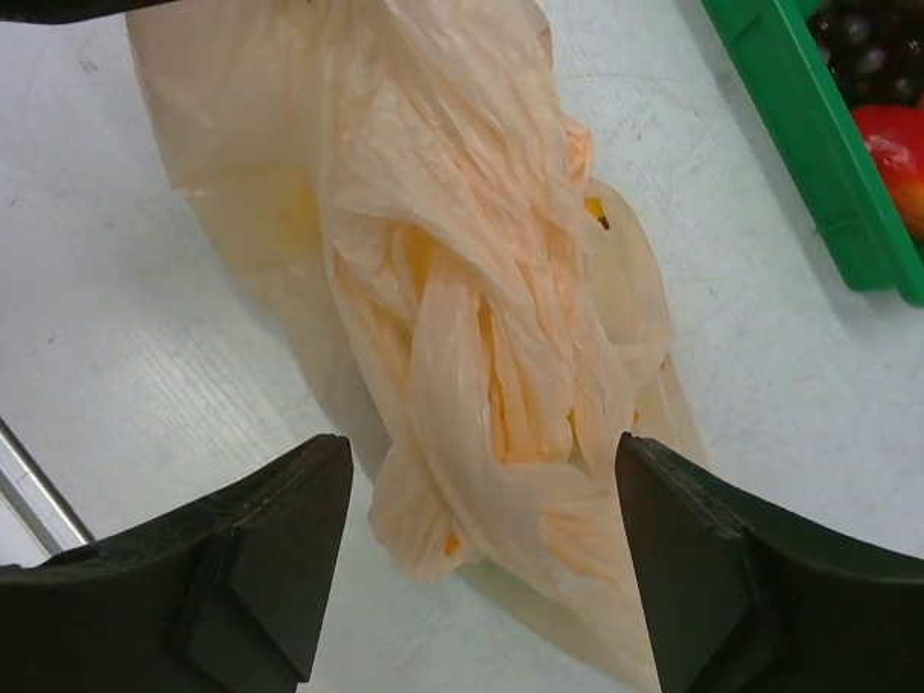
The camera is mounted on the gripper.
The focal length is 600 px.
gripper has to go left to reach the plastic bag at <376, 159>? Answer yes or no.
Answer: yes
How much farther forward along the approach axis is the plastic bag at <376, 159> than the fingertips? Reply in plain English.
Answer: Along the gripper's pointing direction, the plastic bag at <376, 159> lies ahead of the fingertips by 2.1 in.
